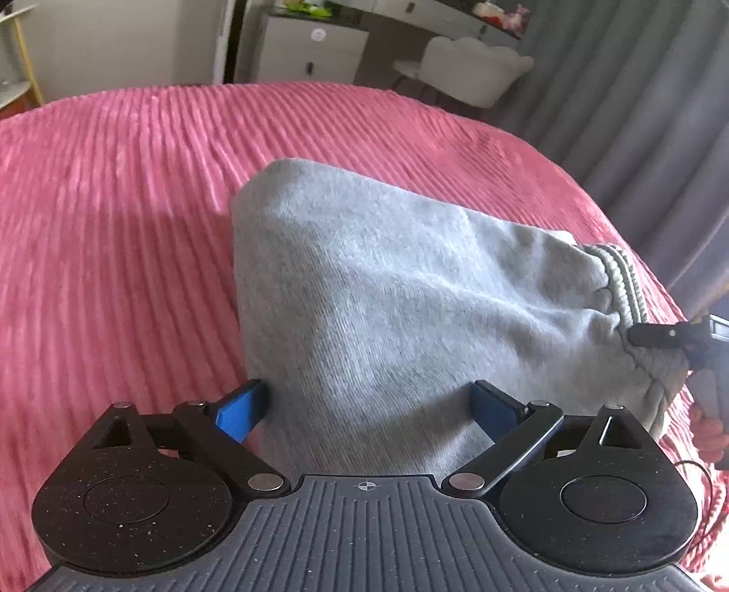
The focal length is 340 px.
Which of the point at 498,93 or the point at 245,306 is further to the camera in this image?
the point at 498,93

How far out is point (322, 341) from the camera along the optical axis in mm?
131

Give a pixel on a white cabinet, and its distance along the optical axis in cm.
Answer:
[310, 50], 99.1 cm

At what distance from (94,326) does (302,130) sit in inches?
11.05

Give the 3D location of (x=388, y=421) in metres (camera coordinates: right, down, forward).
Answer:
(0.008, 0.045, 0.122)

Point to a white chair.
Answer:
(474, 68)

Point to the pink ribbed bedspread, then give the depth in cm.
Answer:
(114, 205), 19.8 cm

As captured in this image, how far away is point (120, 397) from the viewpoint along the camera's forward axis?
0.442 ft

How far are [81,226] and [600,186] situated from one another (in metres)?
1.399

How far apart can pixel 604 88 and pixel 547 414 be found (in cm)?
143.2

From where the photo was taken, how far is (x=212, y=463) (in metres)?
0.066

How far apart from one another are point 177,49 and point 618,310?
68.73 inches

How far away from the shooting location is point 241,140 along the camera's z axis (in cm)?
29.1

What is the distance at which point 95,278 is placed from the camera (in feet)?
0.541

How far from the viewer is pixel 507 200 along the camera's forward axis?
0.382 meters

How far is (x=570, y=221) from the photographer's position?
41.9 cm

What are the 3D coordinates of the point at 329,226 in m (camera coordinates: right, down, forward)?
(-0.018, -0.035, 0.157)

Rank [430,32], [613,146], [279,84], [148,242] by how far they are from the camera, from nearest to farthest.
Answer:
1. [148,242]
2. [279,84]
3. [613,146]
4. [430,32]

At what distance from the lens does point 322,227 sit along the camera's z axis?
0.155m

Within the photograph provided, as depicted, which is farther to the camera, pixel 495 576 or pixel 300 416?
pixel 300 416
